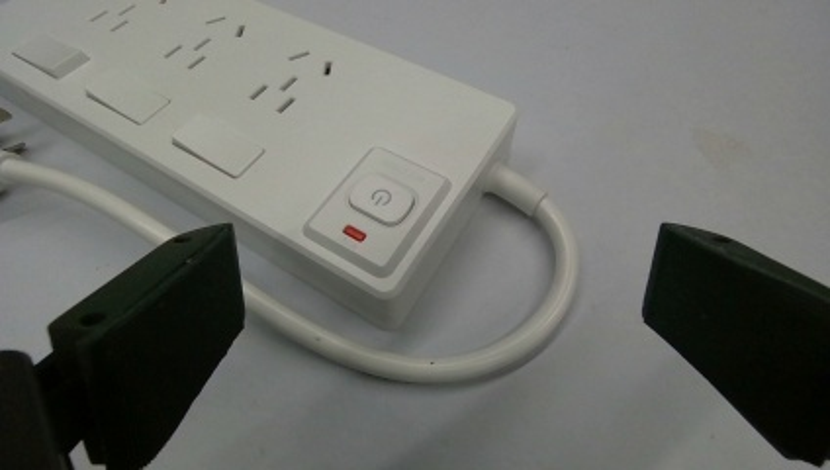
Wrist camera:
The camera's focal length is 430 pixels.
Edge to edge, the power button at (382, 198) spans 0.018 m.
The power strip at (318, 143) and the power button at (382, 198) are 0.032 m apart.
